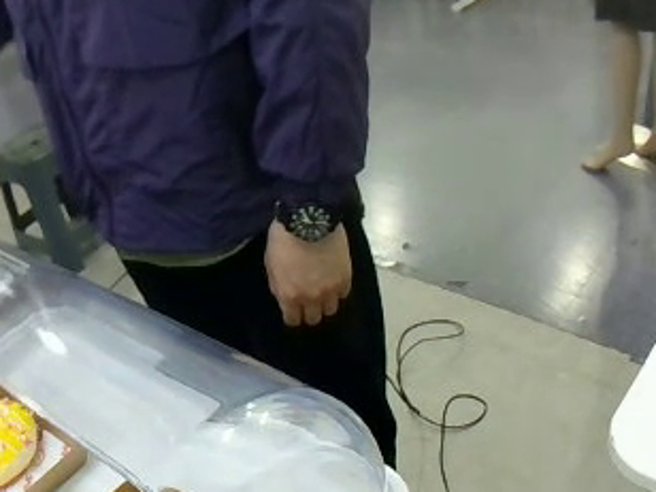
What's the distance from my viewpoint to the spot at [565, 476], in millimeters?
1519mm
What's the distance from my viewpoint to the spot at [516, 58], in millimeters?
3446mm
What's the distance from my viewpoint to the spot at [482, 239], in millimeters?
2338mm
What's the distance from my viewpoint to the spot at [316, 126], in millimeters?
679mm
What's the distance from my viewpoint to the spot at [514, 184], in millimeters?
2575mm
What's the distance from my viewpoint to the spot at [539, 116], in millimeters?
2964mm
